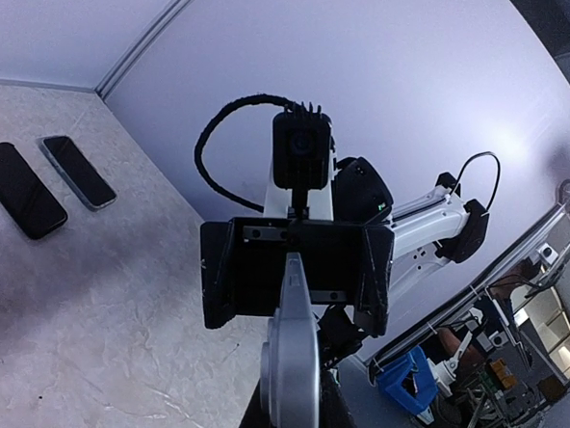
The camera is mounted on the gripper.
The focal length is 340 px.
### I'd like to know the distance between pixel (47,223) and pixel (440,362). I need it in metres. A rough figure will do. Tell me briefly.
About 1.35m.

### I'd like to know the distance between pixel (329,22) and pixel (186,328). I need it in metres. A rough figure will do. Tell me briefly.
About 0.68m.

### I'd like to know the distance between pixel (393,191) and pixel (490,396). I need it in metres. A rough figure will do. Tell me briefly.
About 3.68m.

### Range to pixel (393,191) in metres? A rough figure will do. Tell me briefly.
0.75m or so.

### Is pixel (186,328) out past 0.2m from the camera? (yes/no)
Yes.

### Which is nearer to us in this shot, pixel (440,362) or pixel (167,361)? Answer in a sentence.
Pretty sure it's pixel (167,361).

### Along the viewing direction, how far away is pixel (47,223) in metres? A rough figure will do. Answer in a sentence.
It's roughly 0.35m from the lens.

